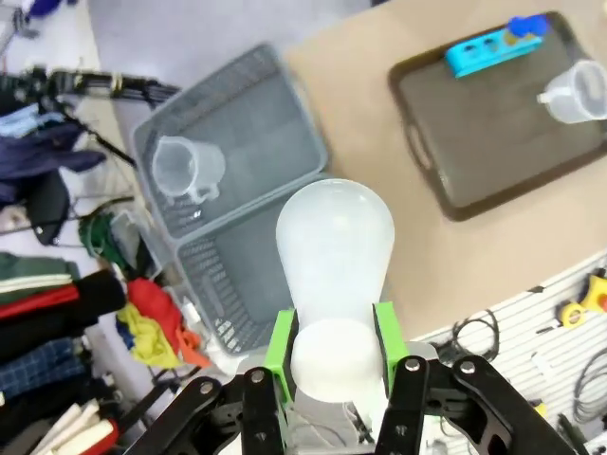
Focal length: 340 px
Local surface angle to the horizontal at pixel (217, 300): 87 degrees
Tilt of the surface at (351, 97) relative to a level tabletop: 0 degrees
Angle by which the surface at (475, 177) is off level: 1 degree
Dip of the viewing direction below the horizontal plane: 72 degrees
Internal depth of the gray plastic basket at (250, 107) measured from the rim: 120mm
